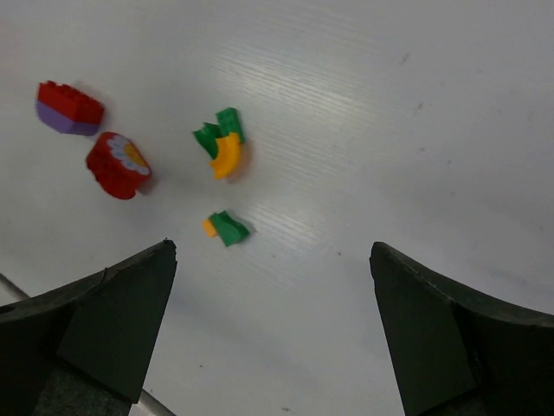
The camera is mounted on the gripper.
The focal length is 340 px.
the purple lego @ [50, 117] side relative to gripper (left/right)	Left
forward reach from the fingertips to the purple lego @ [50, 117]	21.1 centimetres
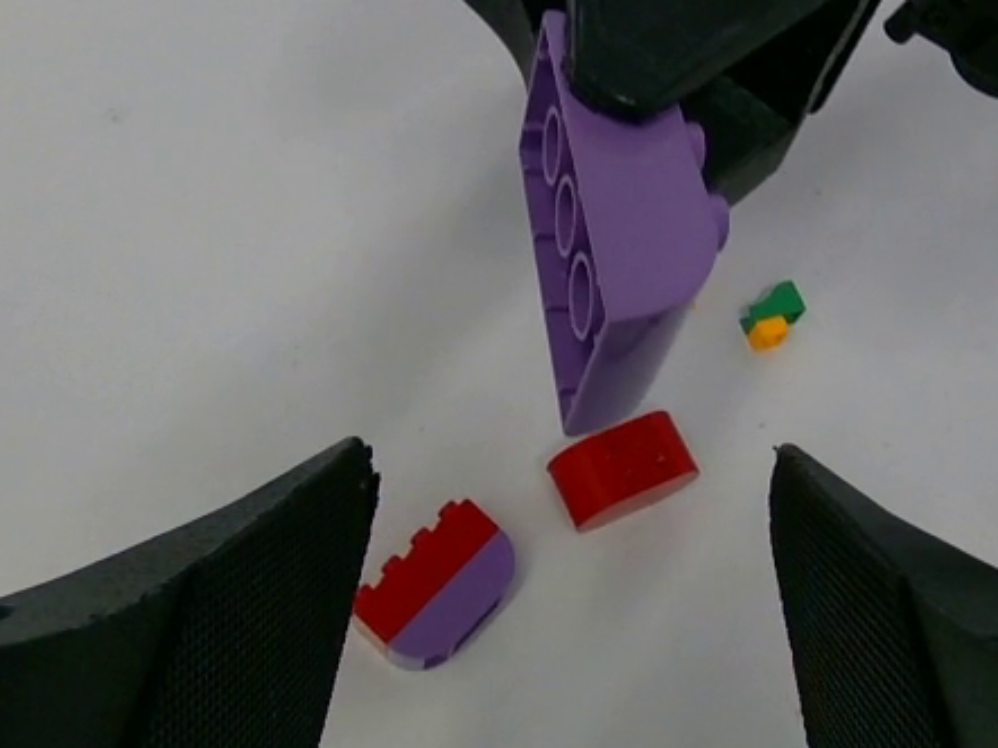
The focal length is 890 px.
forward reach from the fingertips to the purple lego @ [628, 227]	0.9 centimetres
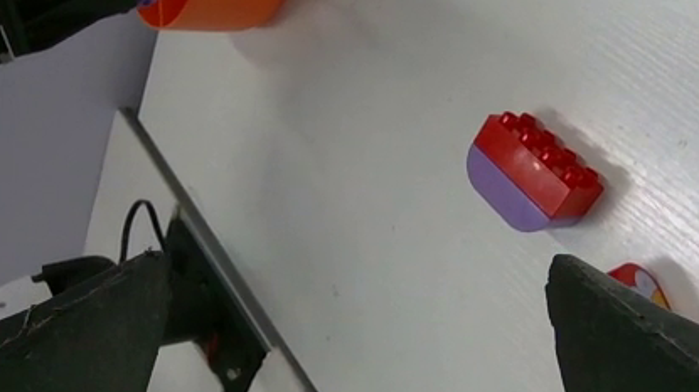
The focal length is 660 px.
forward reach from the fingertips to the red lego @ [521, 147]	14.9 centimetres
